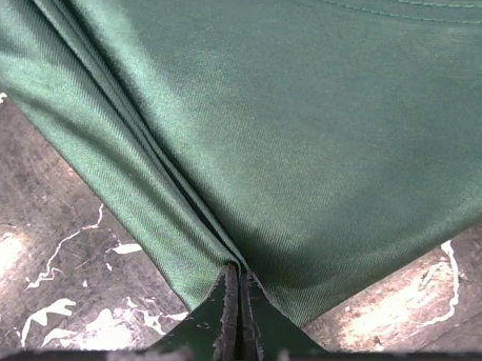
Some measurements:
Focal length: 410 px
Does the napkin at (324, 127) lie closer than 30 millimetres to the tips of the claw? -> No
